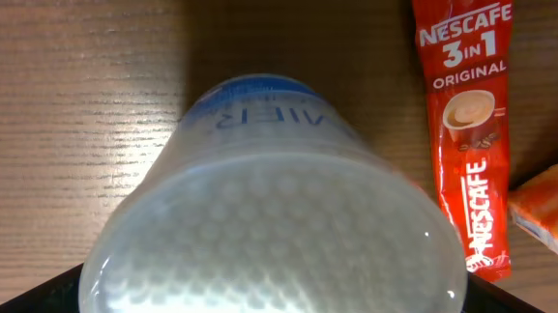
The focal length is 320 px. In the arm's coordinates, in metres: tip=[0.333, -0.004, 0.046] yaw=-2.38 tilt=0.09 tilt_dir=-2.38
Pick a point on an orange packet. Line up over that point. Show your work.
Orange packet: pixel (551, 207)
Going straight down, the gripper lands at: (255, 196)
Offset right in the image ~ 0.124 m
Offset up in the image ~ 0.005 m (measured in the arm's xy plane; from this camera angle, the point appears below the landing spot)
Image right, in the arm's axes = (cos(yaw), sin(yaw)) = (cos(-2.38), sin(-2.38)) = (-0.724, -0.690)
Image up, in the arm's axes = (-sin(yaw), cos(yaw)) = (0.690, -0.724)
Move = offset right * image right + offset up * image up = 0.124 * (-0.724, -0.690) + 0.005 * (0.690, -0.724) = (-0.086, -0.089) m
New position = tip + move = (0.333, -0.004) + (-0.086, -0.089) = (0.247, -0.093) m
Distance to move = sqrt((-0.086)**2 + (-0.089)**2) = 0.124 m
Lined up to begin with (within 0.02 m)? 0.124 >= 0.02, so no
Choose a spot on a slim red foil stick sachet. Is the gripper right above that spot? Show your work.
Slim red foil stick sachet: pixel (464, 145)
Going straight down, the gripper lands at: (255, 196)
Offset right in the image ~ 0.085 m
Offset up in the image ~ 0.030 m
Image right, in the arm's axes = (cos(yaw), sin(yaw)) = (cos(-2.38), sin(-2.38)) = (-0.724, -0.690)
Image up, in the arm's axes = (-sin(yaw), cos(yaw)) = (0.690, -0.724)
Move = offset right * image right + offset up * image up = 0.085 * (-0.724, -0.690) + 0.030 * (0.690, -0.724) = (-0.041, -0.080) m
New position = tip + move = (0.333, -0.004) + (-0.041, -0.080) = (0.292, -0.084) m
Distance to move = sqrt((-0.041)**2 + (-0.080)**2) = 0.090 m
Lined up (within 0.02 m)? 0.090 >= 0.02, so no
